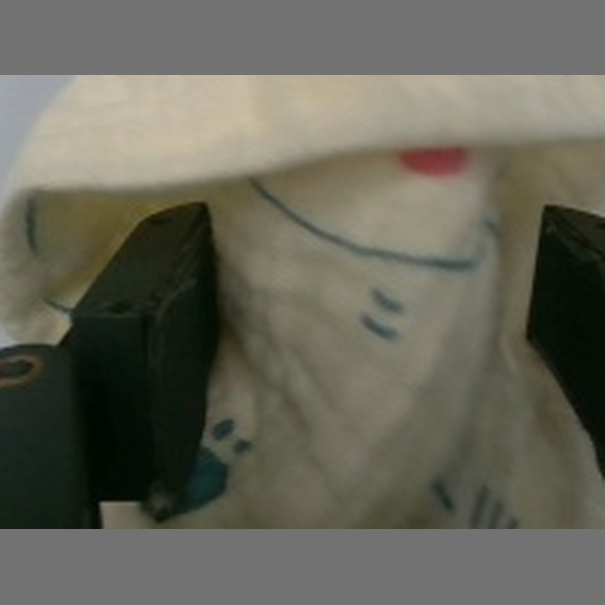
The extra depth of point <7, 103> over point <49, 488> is 8 cm.
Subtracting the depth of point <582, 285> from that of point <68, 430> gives -2 cm.
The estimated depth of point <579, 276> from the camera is 9 cm.
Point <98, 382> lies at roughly 7 cm from the camera.
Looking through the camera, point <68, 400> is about 7 cm away.
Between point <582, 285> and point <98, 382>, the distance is 6 cm.
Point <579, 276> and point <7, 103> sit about 12 cm from each other.
